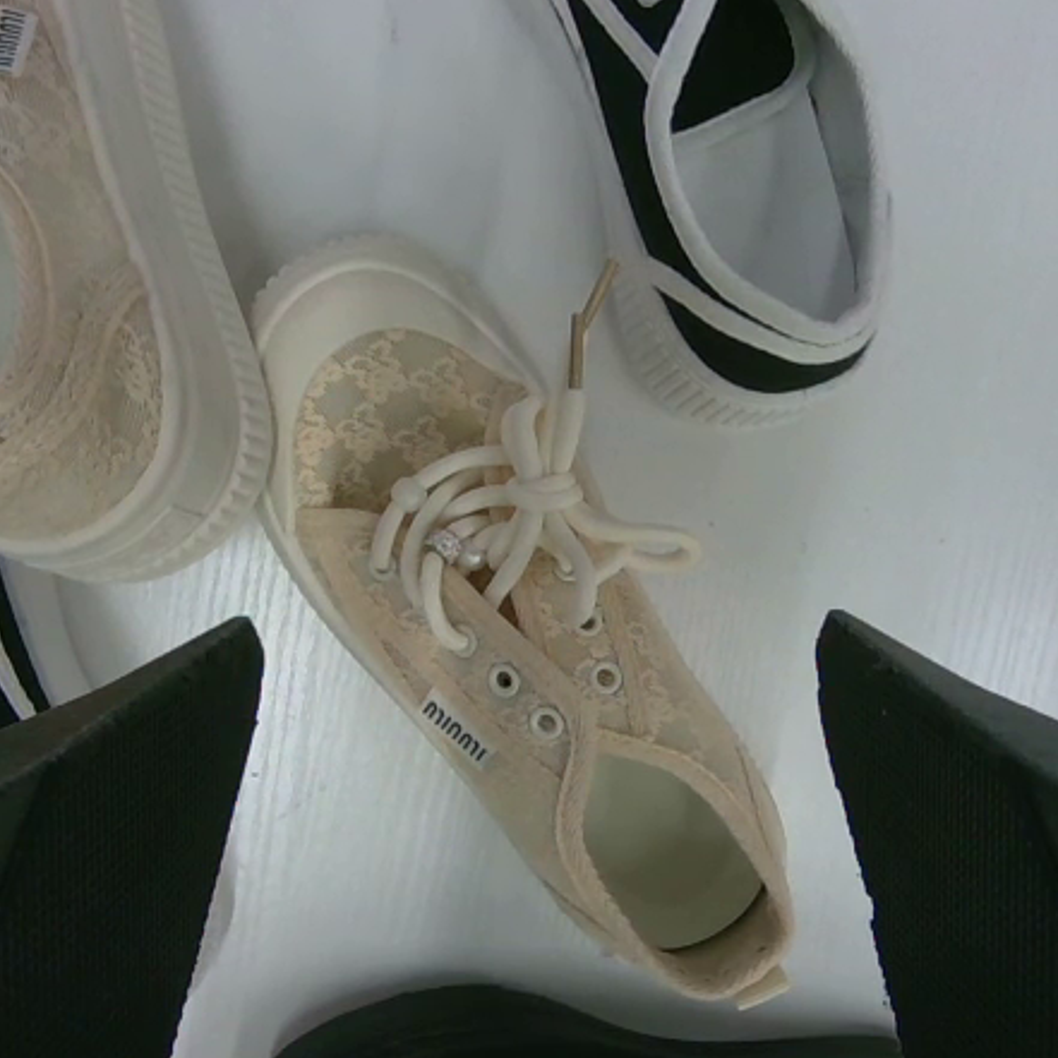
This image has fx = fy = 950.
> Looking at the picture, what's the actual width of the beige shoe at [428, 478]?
To grasp the beige shoe at [428, 478], the gripper must open about 8.7 centimetres.
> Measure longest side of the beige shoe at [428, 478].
The longest side of the beige shoe at [428, 478] is approximately 22.6 centimetres.
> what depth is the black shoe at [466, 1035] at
The depth of the black shoe at [466, 1035] is 30.2 centimetres.
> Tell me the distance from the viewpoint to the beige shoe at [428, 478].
The estimated depth of the beige shoe at [428, 478] from the camera is 25.6 centimetres.
